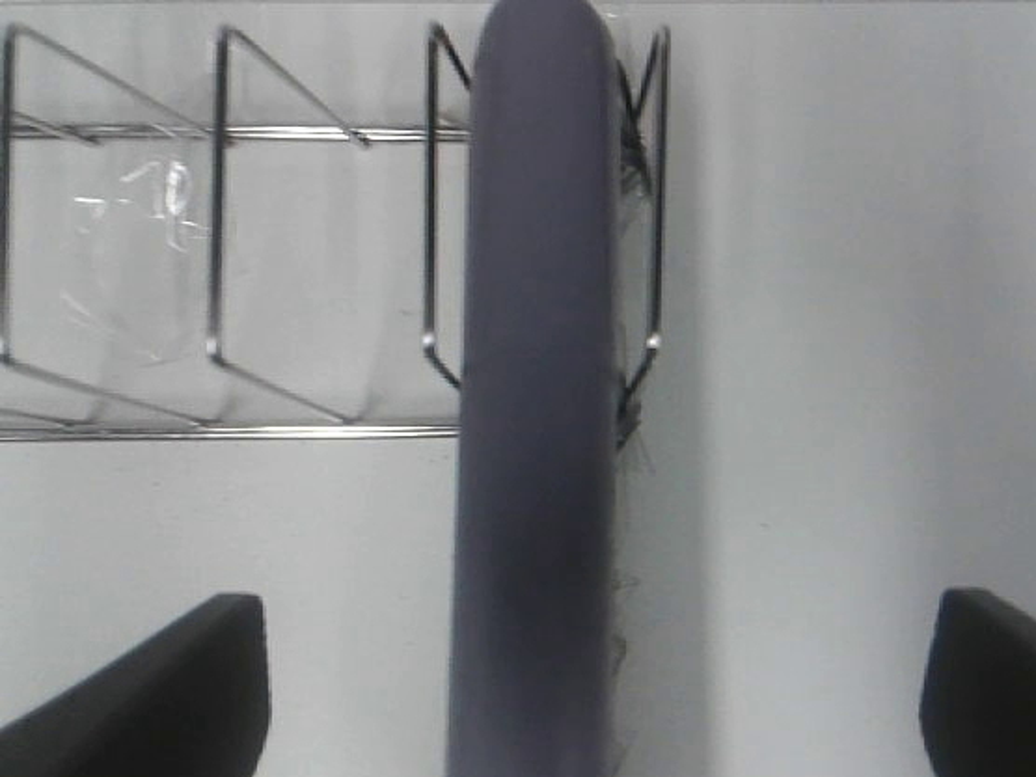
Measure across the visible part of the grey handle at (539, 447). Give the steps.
Real span ≈ 2.7 cm
Edge pixels: (460, 446), (614, 449)
Span in pixels = √((614 − 460)² + (449 − 446)²) = 154 px
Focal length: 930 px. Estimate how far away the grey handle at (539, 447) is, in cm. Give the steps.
Depth = focal length × real span ÷ span in pixels = 930 × 2.7 ÷ 154 = 16.3 cm
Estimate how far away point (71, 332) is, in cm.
25.8
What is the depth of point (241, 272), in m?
0.260
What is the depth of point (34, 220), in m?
0.259
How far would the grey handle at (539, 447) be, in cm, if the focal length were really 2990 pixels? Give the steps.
Depth = focal length × real span ÷ span in pixels = 2990 × 2.7 ÷ 154 = 52.4 cm
